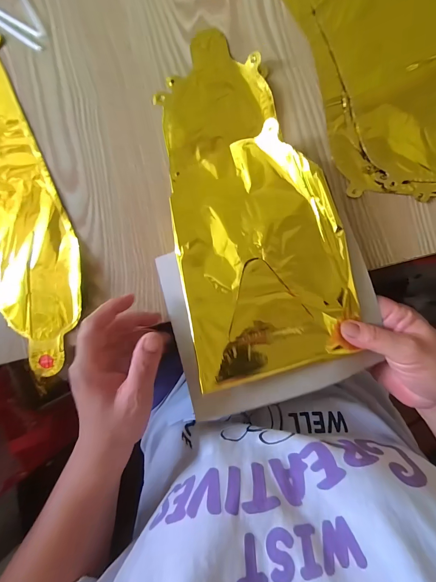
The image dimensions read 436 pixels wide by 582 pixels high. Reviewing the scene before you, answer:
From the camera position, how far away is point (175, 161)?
0.997ft

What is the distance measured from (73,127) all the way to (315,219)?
11.09 inches

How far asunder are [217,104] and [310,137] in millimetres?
106

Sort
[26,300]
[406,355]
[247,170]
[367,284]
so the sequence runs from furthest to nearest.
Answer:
[26,300], [247,170], [367,284], [406,355]

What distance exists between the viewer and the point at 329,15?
0.29m

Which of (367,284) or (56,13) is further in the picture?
(56,13)

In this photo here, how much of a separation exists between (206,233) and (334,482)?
0.22 metres

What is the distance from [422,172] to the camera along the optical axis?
0.28 metres

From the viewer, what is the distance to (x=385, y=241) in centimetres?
28.2

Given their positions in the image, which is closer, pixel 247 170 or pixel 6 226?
pixel 247 170

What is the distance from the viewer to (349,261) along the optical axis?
25.2cm

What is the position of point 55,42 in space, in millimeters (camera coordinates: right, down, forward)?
(-185, -285, 321)

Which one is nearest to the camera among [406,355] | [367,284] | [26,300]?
[406,355]

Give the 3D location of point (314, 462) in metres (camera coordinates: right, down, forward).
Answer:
(0.071, 0.124, 0.214)

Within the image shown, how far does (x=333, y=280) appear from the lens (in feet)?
0.82

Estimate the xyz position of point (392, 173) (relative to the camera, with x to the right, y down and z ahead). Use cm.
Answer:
(17.7, -11.9, 27.8)

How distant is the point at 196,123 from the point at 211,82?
4.6 cm

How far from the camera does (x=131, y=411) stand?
8.94 inches

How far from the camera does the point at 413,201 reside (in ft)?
0.92

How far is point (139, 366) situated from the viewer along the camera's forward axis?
22.7 centimetres

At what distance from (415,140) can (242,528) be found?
0.36 meters

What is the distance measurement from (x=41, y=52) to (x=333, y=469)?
501 millimetres
